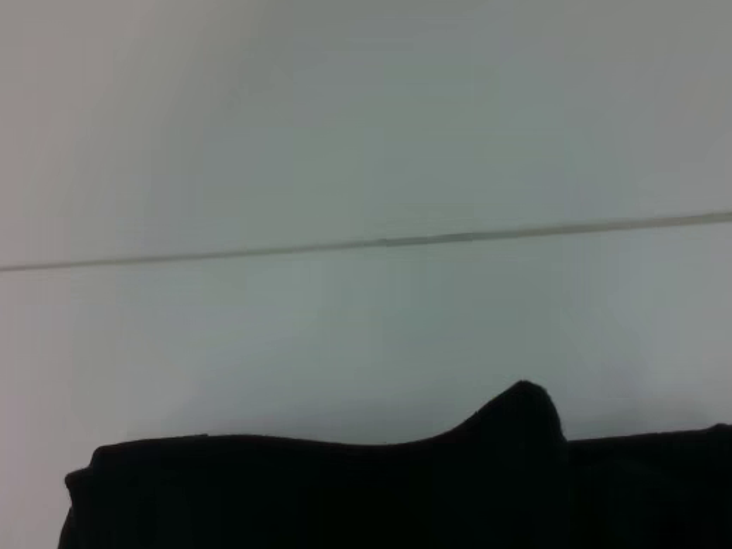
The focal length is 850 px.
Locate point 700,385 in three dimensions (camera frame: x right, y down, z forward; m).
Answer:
(0.103, 0.034, 0.261)

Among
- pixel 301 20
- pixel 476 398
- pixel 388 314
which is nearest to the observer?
pixel 476 398

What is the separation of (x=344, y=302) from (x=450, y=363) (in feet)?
0.204

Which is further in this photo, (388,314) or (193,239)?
(193,239)

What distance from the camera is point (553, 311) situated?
30.2 cm

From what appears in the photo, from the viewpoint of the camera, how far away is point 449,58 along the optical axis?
42.3 centimetres

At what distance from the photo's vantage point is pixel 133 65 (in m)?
0.570

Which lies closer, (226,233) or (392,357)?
(392,357)

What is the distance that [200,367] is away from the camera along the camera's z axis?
36.4 centimetres

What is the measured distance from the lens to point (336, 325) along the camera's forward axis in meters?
0.345

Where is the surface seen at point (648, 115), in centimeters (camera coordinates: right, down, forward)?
(11.3, -6.4, 34.1)

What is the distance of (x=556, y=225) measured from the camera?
0.326 m

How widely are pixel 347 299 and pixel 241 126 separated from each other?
16.0 cm

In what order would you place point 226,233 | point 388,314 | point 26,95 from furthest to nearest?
point 26,95, point 226,233, point 388,314

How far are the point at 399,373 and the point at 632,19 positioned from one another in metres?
0.196

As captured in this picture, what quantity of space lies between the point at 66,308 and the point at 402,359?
199mm

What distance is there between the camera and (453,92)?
15.97 inches

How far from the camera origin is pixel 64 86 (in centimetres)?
59.6

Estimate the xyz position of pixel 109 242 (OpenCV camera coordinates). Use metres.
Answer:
(-0.134, -0.017, 0.454)

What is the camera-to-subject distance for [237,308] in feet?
1.238

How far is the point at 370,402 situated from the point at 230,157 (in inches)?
7.60
